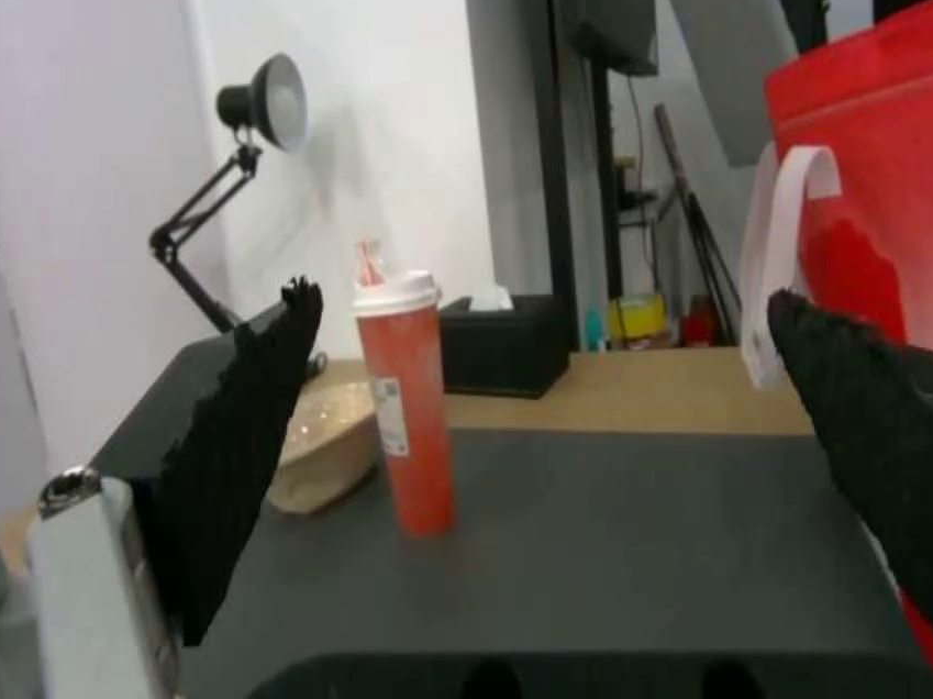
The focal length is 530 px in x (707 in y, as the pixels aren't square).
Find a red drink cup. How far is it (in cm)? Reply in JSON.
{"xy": [397, 315], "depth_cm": 48.4}
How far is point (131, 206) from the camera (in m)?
1.170
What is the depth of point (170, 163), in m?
1.217
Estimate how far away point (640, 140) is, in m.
2.988
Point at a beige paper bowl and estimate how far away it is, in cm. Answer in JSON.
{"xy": [331, 450], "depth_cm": 57.7}
